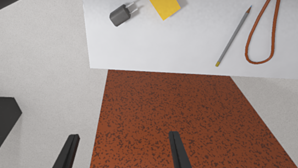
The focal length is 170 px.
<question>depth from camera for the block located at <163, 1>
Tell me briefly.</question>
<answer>Approximately 12 inches.</answer>
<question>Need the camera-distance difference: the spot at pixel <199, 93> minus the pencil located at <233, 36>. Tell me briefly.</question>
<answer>Close to 19 inches.</answer>
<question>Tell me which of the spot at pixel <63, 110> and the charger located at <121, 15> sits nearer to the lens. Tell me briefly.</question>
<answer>The charger located at <121, 15> is closest.</answer>
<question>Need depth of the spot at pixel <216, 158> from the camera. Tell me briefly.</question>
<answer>Roughly 23 inches from the viewpoint.</answer>
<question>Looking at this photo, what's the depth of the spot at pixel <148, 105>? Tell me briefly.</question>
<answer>29 inches.</answer>
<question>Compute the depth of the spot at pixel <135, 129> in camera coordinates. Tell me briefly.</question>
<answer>About 25 inches.</answer>
